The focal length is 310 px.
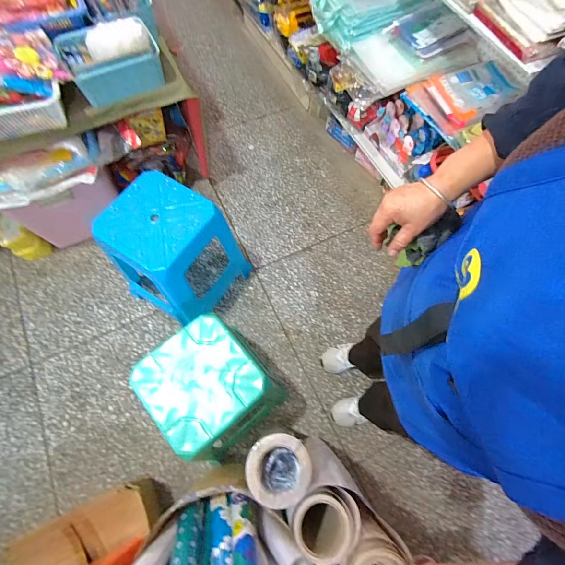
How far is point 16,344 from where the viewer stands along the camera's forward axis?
121.1cm

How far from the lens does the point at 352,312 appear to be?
1.296 meters

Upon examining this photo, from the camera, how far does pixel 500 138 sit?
0.353 m

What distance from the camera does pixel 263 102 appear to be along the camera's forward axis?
1.694 meters

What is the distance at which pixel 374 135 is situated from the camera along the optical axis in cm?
137.1

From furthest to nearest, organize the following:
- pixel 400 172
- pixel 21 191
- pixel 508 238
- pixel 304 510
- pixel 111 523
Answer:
1. pixel 400 172
2. pixel 21 191
3. pixel 111 523
4. pixel 304 510
5. pixel 508 238

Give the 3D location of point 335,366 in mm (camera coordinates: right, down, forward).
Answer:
(203, 319, 1167)

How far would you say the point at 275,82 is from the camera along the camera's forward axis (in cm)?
174.7

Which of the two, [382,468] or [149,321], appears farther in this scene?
[149,321]

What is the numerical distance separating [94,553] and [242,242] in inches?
44.07

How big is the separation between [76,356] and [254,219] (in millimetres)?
923

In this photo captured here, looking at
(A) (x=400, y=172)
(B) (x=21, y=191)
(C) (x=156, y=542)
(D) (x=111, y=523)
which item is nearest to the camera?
(C) (x=156, y=542)

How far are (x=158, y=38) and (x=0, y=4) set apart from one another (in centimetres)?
42.0

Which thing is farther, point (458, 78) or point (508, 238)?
point (458, 78)

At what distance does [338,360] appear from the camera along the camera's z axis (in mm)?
1168

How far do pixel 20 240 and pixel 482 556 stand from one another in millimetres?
2019

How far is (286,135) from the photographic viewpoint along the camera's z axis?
161.6 cm

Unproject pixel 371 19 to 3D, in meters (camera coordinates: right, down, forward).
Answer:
(0.317, -0.934, 1.094)

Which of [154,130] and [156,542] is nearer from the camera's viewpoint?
[156,542]

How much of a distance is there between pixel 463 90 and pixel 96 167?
1.245 metres

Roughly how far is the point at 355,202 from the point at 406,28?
654 millimetres

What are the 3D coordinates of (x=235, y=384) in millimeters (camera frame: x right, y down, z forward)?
(-120, 262, 787)

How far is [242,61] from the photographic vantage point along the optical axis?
1824 mm
